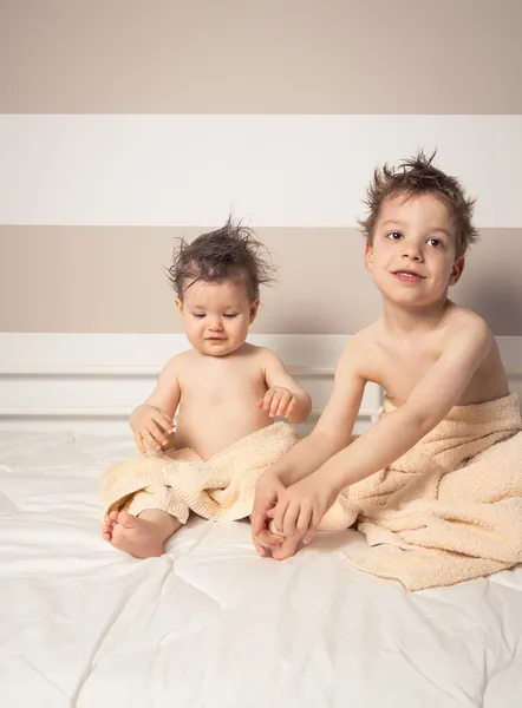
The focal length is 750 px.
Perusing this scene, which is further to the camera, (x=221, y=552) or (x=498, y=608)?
(x=221, y=552)

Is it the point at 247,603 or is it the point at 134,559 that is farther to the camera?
the point at 134,559

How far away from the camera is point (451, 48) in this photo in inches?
74.0

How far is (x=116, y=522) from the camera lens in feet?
3.85

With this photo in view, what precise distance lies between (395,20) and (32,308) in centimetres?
120

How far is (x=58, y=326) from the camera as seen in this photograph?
2.03m

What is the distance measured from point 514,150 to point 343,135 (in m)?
0.43

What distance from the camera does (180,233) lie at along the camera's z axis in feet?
6.49

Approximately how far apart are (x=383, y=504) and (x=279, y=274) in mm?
827

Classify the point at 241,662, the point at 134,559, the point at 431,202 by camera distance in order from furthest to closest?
the point at 431,202, the point at 134,559, the point at 241,662

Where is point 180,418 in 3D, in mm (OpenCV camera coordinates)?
(-172, 137, 1598)

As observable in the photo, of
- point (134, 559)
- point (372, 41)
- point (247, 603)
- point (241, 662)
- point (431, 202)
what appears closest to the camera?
point (241, 662)

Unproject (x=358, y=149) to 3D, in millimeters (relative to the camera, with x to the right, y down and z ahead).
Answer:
(250, -525, 1927)

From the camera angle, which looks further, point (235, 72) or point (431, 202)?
point (235, 72)

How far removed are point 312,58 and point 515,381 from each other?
98 cm

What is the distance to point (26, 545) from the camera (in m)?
1.18

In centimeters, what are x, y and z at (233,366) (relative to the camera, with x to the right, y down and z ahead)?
(-6, 3, 161)

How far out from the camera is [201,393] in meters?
1.59

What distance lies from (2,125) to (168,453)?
1.04 m

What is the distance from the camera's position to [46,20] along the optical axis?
6.40ft

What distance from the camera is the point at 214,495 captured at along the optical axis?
135cm

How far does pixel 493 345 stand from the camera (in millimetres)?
1426

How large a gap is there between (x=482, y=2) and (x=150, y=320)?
116 cm
